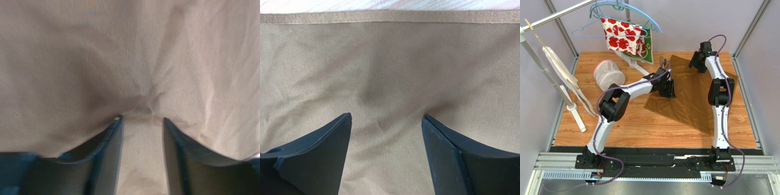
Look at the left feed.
depth to the spot at (x=239, y=130) ... 0.263 m
closer to viewer the napkin located at (x=130, y=52) vs the spot at (x=86, y=146) ... The spot at (x=86, y=146)
the spot at (x=240, y=63) camera depth ... 0.210 m
more distant of the spot at (x=17, y=124) / the spot at (x=99, y=122) ... The spot at (x=99, y=122)
the spot at (x=166, y=82) distance to camera ... 0.165 m
estimated depth of the spot at (x=139, y=104) ... 0.159 m
the napkin located at (x=130, y=52)–the spot at (x=86, y=146) distance ... 0.083 m
